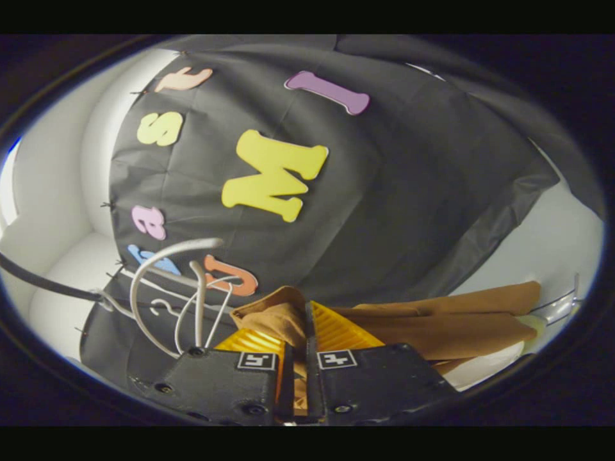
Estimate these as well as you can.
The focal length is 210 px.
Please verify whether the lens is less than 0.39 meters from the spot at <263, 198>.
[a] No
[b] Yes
a
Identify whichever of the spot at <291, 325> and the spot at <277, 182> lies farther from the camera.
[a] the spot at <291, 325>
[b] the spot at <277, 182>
b
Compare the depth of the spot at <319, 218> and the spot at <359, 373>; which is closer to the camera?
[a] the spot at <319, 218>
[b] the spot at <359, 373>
b
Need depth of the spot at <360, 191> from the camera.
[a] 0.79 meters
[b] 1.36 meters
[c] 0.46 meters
a
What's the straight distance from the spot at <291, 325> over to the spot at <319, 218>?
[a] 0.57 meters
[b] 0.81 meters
b
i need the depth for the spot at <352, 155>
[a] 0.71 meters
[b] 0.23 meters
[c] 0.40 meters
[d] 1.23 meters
a
